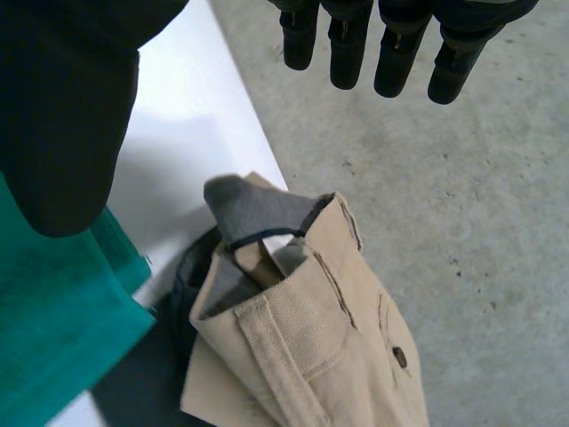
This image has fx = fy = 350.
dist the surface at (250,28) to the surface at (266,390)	55 centimeters
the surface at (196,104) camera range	38 centimeters
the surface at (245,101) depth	55 centimeters
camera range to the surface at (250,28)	55 centimeters
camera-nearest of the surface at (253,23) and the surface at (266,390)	The surface at (266,390)
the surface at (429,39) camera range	49 centimeters
